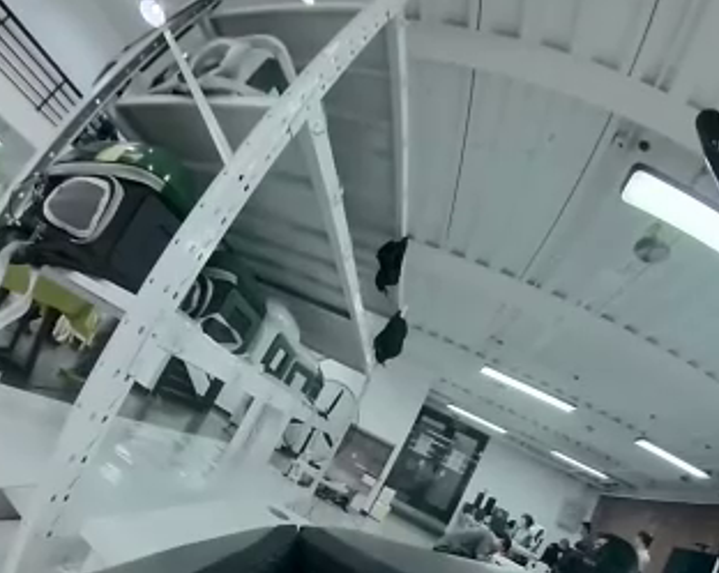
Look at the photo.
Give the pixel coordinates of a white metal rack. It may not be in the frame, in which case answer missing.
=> (231, 205)
